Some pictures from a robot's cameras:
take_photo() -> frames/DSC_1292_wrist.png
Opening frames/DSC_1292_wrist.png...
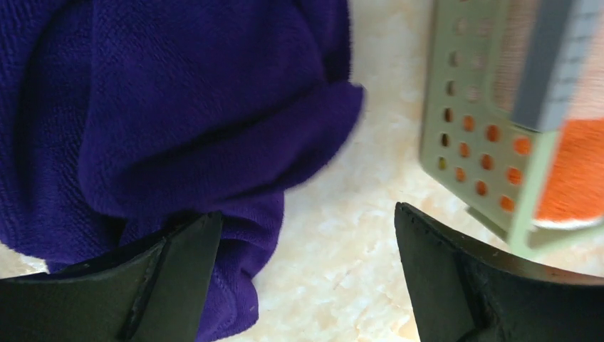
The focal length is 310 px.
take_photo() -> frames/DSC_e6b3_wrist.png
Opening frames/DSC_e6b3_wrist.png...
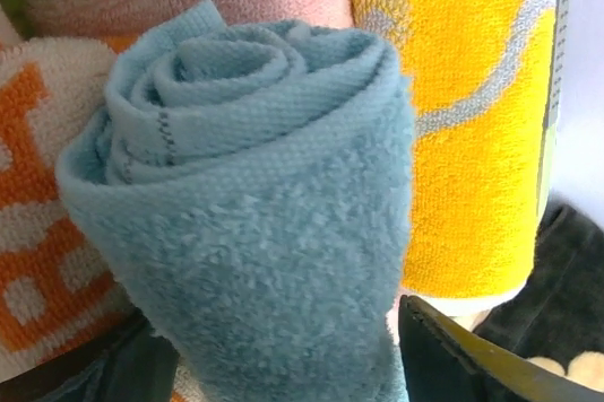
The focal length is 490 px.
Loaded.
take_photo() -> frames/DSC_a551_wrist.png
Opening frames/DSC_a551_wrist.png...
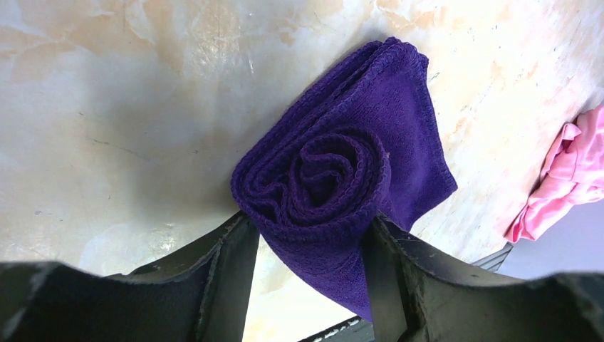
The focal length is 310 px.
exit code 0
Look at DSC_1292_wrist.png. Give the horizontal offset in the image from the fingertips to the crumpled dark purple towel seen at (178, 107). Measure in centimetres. For the crumpled dark purple towel seen at (178, 107): 4.7 cm left.
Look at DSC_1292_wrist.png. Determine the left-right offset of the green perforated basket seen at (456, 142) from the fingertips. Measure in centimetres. Maybe 8.0 cm right.
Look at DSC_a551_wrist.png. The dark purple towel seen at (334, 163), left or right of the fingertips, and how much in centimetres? Roughly 1.1 cm right for the dark purple towel seen at (334, 163).
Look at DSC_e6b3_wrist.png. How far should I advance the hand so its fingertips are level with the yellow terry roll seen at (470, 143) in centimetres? 4.5 cm in the pointing direction.
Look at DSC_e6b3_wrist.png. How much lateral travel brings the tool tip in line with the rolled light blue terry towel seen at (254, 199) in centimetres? Looks like 0.6 cm left.
